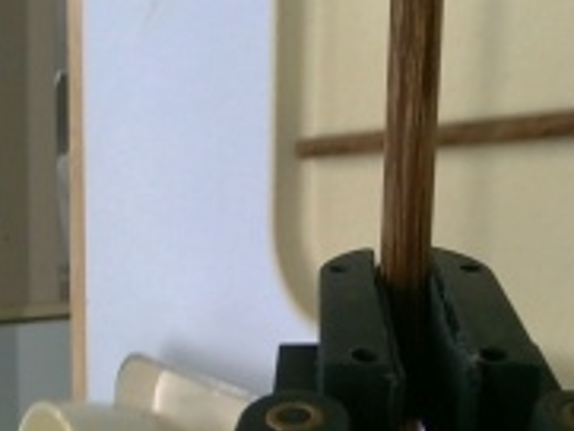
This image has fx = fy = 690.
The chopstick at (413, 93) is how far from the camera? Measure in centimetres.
8.2

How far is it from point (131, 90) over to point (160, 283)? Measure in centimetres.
10.1

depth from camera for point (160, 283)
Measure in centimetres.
33.6

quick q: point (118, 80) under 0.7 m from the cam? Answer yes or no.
Yes

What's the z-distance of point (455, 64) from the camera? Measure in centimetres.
18.0

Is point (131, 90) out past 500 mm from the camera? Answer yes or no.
No

